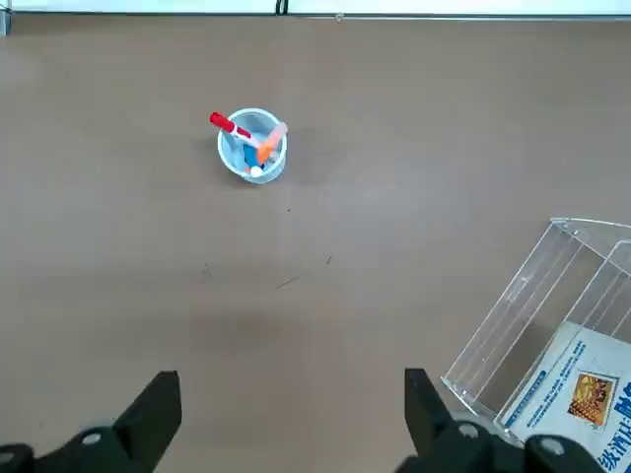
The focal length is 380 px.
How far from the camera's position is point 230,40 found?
0.592m

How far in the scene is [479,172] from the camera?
602 mm

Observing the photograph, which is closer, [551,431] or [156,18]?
[551,431]

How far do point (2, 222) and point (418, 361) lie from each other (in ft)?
2.265

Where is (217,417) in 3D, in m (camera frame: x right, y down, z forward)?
(-0.158, 0.285, 0.604)

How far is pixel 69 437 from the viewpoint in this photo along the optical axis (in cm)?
60.1

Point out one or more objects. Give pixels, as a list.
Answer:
- clear rack [537, 326]

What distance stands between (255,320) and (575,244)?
522 mm

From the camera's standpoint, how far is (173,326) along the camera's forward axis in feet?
1.968

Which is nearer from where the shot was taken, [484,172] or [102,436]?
[102,436]

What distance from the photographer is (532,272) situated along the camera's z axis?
60.5cm

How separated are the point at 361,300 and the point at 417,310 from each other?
0.091 meters

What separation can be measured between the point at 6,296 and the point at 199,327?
1.008ft

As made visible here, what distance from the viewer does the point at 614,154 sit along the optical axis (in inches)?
23.80

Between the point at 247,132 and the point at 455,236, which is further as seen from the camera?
the point at 455,236

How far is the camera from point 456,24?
59.6 centimetres

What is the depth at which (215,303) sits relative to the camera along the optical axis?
0.600m

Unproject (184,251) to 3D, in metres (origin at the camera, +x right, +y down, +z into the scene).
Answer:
(-0.207, 0.021, 0.598)
